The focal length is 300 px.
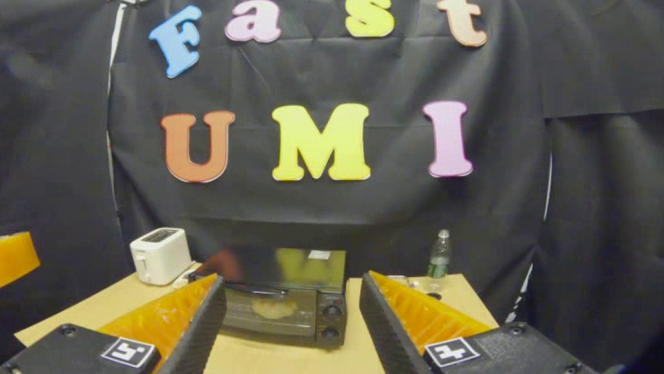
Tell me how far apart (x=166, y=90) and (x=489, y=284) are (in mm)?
1645

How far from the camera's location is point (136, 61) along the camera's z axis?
0.919 meters

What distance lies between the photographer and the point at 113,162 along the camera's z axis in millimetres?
1000

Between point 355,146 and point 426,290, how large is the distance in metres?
0.604

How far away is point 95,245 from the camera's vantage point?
86.1 centimetres

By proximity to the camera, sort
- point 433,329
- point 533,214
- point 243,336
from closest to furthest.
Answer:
point 433,329 < point 243,336 < point 533,214

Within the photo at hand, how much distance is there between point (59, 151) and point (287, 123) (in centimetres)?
90.0

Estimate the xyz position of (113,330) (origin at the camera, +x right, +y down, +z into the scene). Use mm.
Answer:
(-77, 64, 71)

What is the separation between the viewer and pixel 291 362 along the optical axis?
497 mm

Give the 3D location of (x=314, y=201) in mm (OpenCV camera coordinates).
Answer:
(-64, 61, 1043)

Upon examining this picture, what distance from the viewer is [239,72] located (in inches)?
38.74

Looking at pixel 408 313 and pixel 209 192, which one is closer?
pixel 408 313

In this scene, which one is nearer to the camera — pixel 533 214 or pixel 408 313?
pixel 408 313

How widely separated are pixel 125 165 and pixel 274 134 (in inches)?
26.22

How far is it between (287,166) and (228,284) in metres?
0.595

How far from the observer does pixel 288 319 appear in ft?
1.836

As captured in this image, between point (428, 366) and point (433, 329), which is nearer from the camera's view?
point (428, 366)

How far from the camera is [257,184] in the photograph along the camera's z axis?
1.042 m

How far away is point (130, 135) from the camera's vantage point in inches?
38.05

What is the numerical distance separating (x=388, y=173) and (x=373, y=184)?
2.75 inches

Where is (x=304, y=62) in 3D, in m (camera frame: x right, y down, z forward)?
(-0.092, -0.524, 0.979)

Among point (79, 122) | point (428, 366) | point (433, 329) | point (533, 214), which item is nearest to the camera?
point (428, 366)

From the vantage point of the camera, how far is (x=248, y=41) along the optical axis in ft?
3.154
